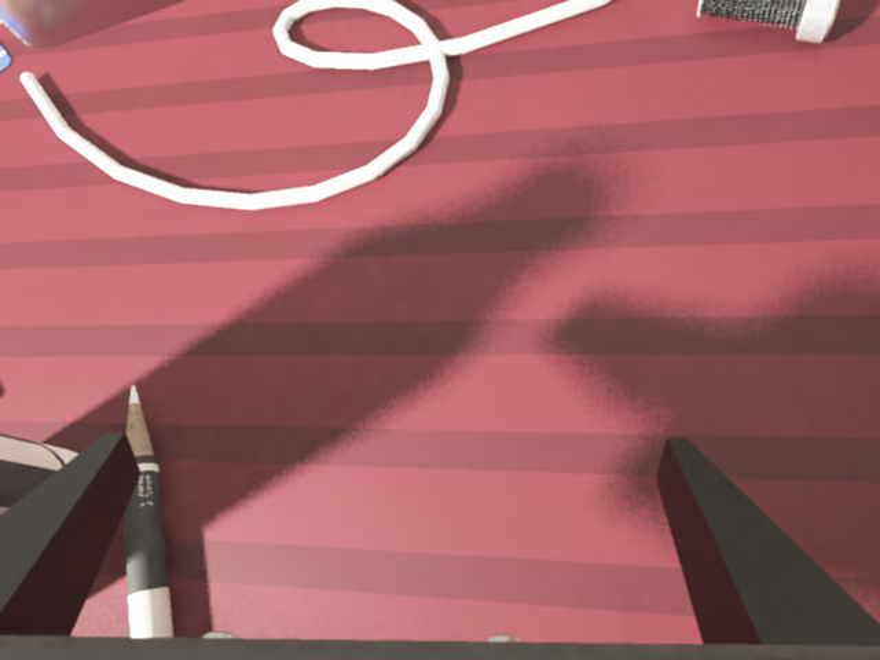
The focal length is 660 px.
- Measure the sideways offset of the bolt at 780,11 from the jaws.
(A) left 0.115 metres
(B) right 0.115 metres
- B
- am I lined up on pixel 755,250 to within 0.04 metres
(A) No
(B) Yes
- A
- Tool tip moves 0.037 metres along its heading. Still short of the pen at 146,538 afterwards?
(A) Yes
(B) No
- B
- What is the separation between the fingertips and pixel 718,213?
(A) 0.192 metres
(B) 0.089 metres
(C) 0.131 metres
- C
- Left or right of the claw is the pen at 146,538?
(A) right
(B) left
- B
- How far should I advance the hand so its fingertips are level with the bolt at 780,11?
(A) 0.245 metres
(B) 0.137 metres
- B
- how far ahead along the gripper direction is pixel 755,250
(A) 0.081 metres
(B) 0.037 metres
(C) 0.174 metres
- A
